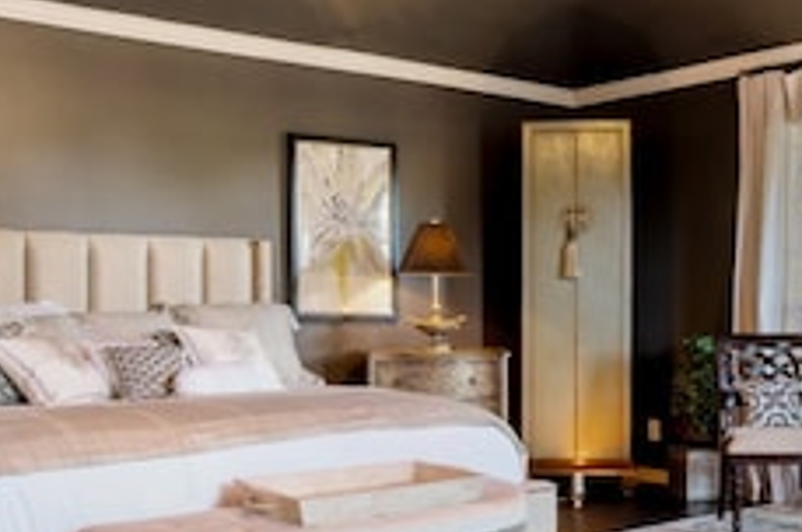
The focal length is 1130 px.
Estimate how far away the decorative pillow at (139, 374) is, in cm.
419.9
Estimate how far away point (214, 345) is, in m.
4.486
